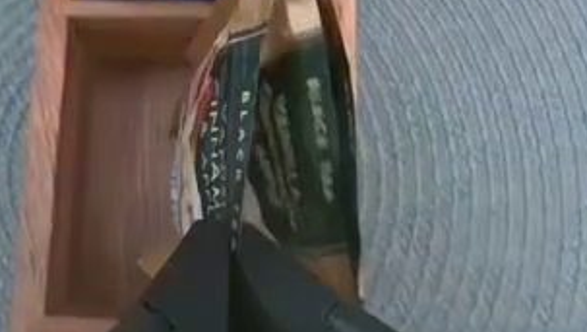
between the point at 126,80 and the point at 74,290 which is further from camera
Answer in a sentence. The point at 126,80 is more distant.
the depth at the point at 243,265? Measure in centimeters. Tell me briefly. Looks like 9 centimeters.
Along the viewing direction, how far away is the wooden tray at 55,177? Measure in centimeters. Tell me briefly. Looks like 14 centimeters.
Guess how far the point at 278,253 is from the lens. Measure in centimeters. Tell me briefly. About 9 centimeters from the camera.
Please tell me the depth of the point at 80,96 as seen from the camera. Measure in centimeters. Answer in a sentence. I'd estimate 16 centimeters.
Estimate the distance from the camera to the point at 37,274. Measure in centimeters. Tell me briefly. 14 centimeters.
